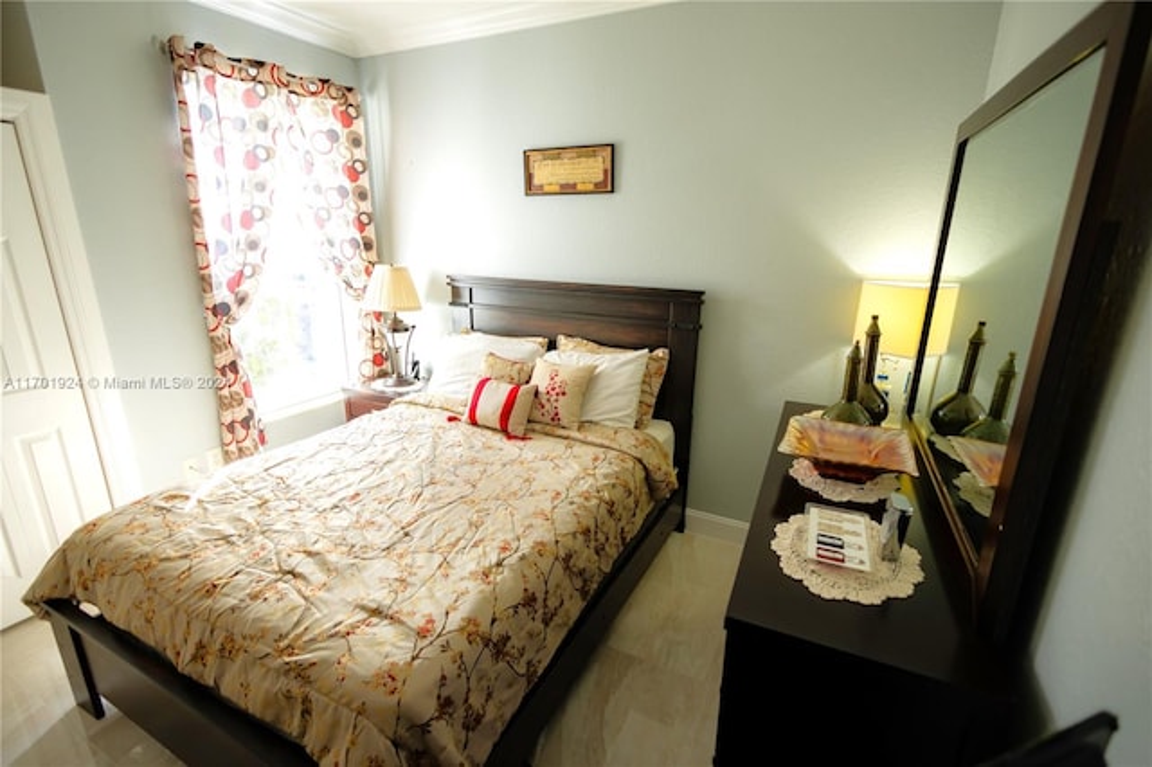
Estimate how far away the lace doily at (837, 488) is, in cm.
154.2
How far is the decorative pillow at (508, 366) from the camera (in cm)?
264.8
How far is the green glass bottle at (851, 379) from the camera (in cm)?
185.0
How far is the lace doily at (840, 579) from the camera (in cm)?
114.9
